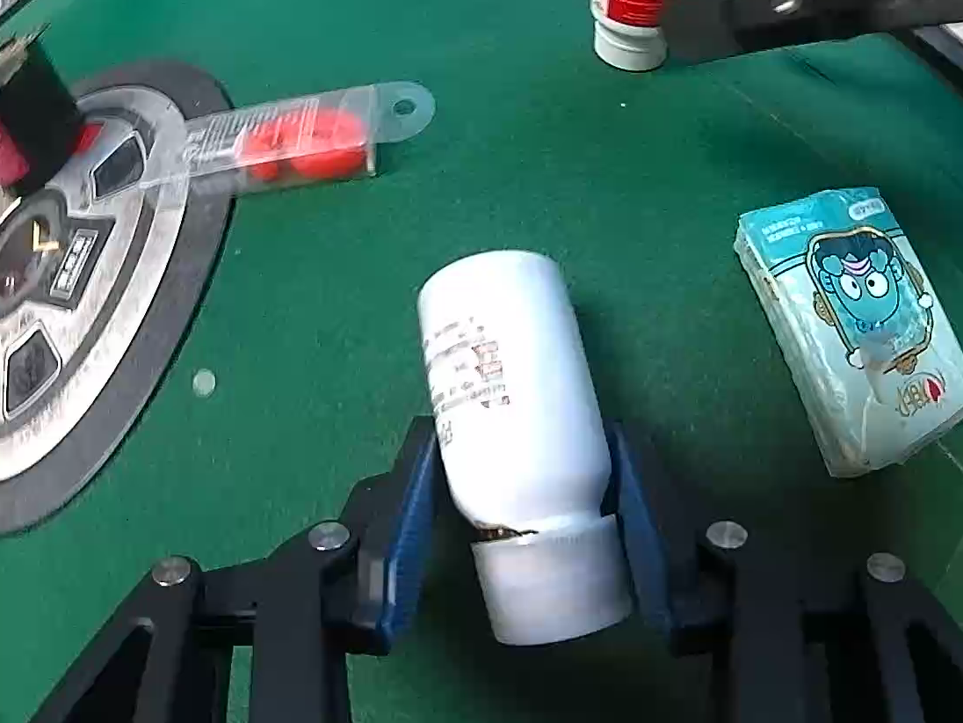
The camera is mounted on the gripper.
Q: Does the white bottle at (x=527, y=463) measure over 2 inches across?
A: No.
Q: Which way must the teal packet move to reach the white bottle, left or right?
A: Left.
